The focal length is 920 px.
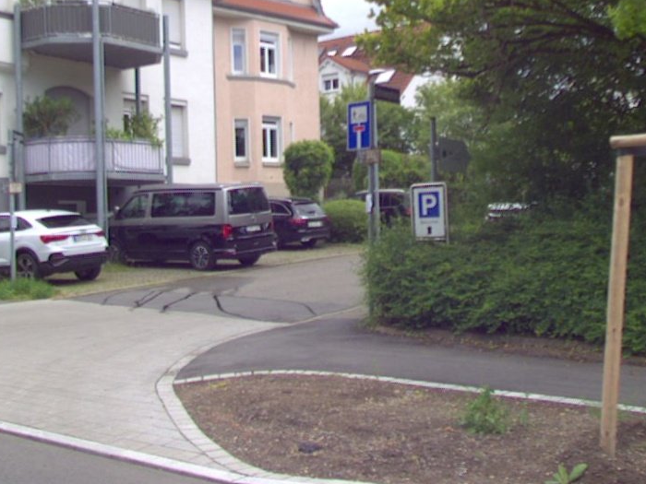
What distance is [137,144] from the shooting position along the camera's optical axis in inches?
920

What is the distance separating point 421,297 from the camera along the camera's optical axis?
10.6 m

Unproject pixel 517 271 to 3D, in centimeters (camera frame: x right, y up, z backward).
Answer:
(213, -31, -1034)

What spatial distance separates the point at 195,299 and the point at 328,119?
111 feet

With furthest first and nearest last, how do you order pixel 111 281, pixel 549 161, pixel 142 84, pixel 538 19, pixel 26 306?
pixel 142 84 → pixel 111 281 → pixel 26 306 → pixel 549 161 → pixel 538 19

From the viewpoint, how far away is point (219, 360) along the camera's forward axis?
30.8 ft

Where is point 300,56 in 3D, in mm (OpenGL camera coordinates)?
(-1035, 7605, -38757)

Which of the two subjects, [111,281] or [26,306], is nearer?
[26,306]

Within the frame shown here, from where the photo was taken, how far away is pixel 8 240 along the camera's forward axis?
18742 millimetres

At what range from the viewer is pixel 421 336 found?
1071 cm

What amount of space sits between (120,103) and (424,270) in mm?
17440

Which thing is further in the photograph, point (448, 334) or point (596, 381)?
point (448, 334)

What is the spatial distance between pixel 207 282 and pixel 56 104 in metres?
6.97

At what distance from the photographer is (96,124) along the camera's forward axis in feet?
81.9

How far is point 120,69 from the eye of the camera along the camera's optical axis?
26017mm

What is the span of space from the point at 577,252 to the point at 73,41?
15938mm

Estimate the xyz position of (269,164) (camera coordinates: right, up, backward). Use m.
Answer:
(-2.19, 3.04, -36.83)

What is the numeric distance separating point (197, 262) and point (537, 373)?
1392cm

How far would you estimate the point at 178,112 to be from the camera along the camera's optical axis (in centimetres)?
2873

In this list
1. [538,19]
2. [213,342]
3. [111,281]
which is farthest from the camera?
[111,281]

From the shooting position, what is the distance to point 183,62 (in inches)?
1130

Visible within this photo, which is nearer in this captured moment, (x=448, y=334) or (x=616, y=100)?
(x=448, y=334)

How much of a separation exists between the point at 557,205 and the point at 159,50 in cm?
1517
